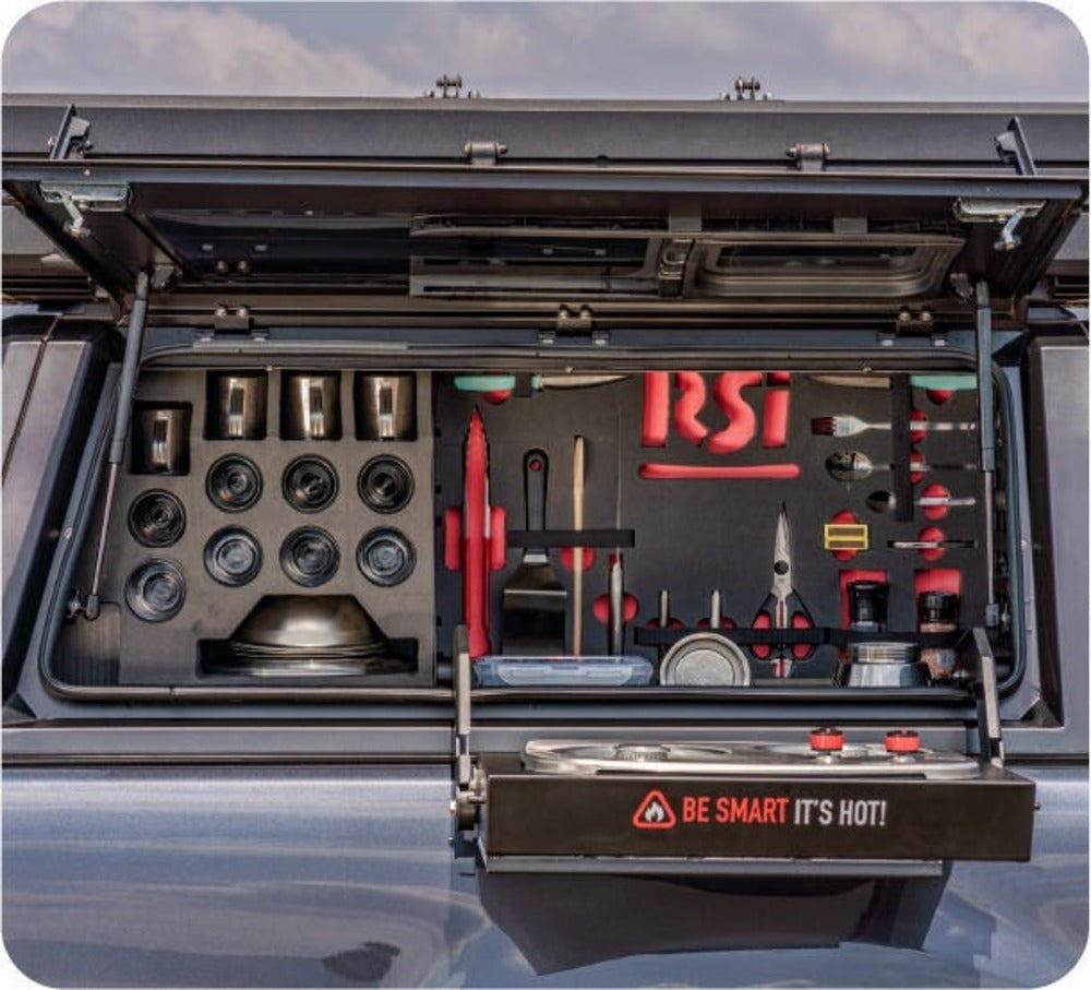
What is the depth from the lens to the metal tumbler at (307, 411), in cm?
359.2
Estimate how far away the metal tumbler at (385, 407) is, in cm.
362.5
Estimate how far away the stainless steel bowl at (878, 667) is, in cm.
337.5
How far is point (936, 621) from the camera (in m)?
3.625
